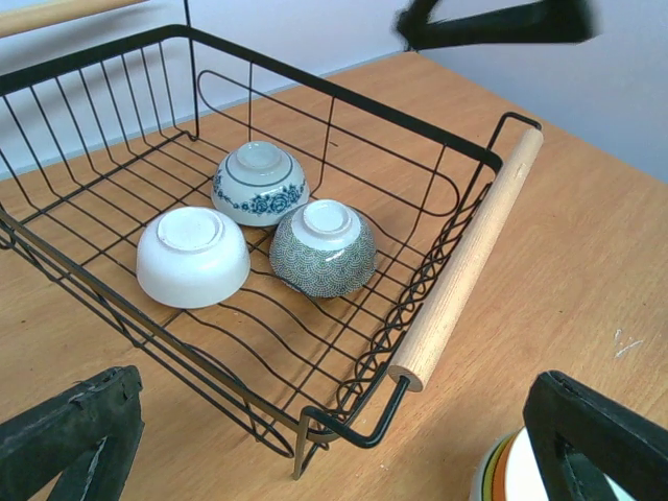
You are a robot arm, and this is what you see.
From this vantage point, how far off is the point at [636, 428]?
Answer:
6.4 cm
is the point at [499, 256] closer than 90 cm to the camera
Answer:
yes
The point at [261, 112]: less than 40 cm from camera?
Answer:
no
